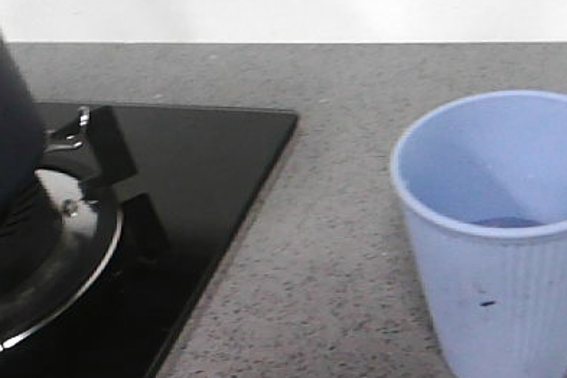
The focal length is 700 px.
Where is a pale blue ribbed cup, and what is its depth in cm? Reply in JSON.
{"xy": [515, 183], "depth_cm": 29.2}
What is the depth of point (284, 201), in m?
0.427
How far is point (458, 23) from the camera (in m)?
0.515
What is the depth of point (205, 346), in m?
0.355
